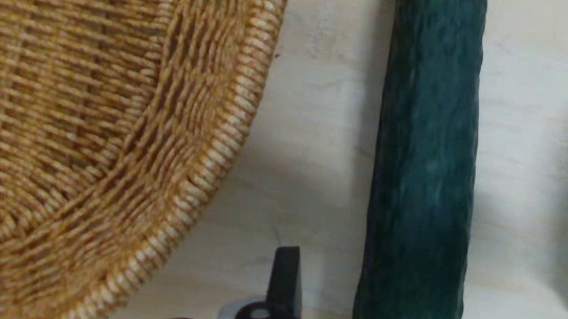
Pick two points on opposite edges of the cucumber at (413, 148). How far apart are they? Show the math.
Real span ≈ 3.6 cm
Opposite edges: (376, 144), (476, 155)
Apparent span = √((476 − 376)² + (155 − 144)²) = 101 px
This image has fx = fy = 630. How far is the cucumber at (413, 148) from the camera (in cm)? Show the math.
Distance from the camera = focal length × real span ÷ apparent span = 630 × 3.6 ÷ 101 = 22.5 cm
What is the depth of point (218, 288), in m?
0.249
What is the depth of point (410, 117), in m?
0.224
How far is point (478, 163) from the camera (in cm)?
25.7
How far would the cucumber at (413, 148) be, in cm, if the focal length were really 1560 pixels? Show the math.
Distance from the camera = focal length × real span ÷ apparent span = 1560 × 3.6 ÷ 101 = 55.6 cm
